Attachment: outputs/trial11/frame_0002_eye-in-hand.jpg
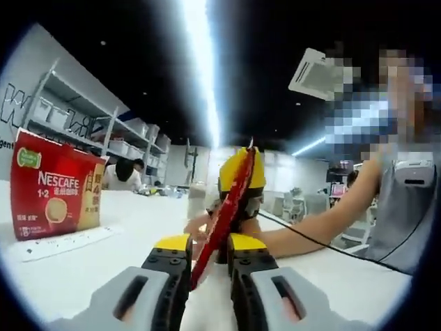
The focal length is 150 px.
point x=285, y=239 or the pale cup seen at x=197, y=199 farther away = pale cup seen at x=197, y=199
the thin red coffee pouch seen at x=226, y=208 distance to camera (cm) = 11
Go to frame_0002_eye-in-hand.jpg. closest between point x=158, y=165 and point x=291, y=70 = point x=291, y=70
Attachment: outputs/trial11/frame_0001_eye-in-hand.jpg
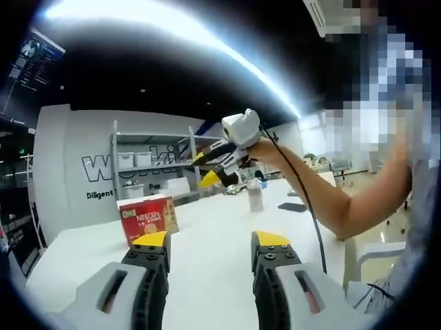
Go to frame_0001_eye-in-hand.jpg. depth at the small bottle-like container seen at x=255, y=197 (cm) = 72
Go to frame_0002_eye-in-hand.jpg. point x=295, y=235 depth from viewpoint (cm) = 24
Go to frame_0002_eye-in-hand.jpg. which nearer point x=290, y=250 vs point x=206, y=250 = point x=206, y=250
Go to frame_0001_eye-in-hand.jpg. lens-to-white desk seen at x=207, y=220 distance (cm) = 73
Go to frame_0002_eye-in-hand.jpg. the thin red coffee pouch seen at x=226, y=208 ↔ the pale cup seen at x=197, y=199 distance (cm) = 51
